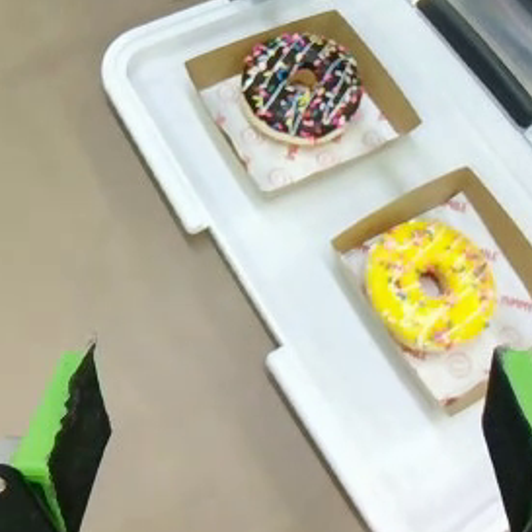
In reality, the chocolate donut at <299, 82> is 90 millimetres wide.
